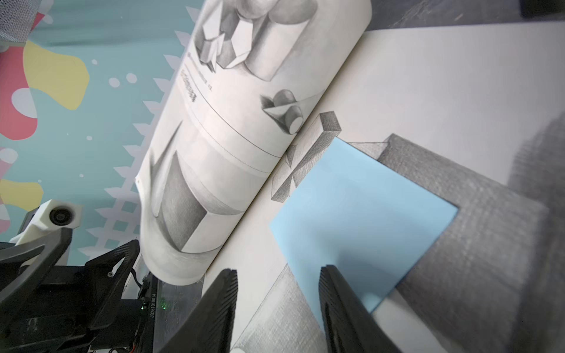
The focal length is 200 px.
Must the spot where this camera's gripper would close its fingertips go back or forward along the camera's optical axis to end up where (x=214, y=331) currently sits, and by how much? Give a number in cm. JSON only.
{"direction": "back", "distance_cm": 2.9}

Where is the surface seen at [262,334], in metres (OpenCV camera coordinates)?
(-0.010, 0.099, 0.129)

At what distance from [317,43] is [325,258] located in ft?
0.405

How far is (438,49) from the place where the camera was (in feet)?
0.359

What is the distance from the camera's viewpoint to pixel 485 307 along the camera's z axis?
0.067m

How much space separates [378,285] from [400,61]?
0.401ft

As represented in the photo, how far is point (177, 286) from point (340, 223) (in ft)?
0.986

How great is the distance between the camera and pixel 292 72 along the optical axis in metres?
0.133

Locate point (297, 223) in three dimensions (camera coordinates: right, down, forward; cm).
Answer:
(1.4, 3.4, 13.7)

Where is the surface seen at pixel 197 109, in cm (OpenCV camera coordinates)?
(-6.1, -4.4, 15.0)

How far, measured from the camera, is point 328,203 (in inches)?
4.80

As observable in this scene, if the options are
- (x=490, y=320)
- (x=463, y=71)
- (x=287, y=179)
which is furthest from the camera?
(x=287, y=179)

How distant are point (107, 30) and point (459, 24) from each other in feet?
2.022

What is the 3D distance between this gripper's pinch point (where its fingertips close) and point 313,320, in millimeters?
32

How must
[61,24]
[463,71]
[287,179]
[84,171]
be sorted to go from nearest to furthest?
[463,71] < [287,179] < [61,24] < [84,171]

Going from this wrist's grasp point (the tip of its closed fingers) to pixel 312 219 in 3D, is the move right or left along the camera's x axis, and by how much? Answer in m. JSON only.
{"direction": "right", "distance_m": 0.022}

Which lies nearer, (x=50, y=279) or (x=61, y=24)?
(x=50, y=279)

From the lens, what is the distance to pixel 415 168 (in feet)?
0.301

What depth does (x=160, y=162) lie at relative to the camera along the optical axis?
0.586 feet

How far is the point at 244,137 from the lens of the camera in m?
0.146

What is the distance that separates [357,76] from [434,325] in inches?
5.56

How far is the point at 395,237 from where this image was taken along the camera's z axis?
89 mm

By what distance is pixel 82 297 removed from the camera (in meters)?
0.204

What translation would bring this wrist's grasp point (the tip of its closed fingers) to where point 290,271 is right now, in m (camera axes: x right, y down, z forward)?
(0.007, 0.010, 0.034)

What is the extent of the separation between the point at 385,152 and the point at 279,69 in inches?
3.20

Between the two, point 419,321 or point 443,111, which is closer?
point 419,321

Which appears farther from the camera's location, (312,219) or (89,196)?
(89,196)
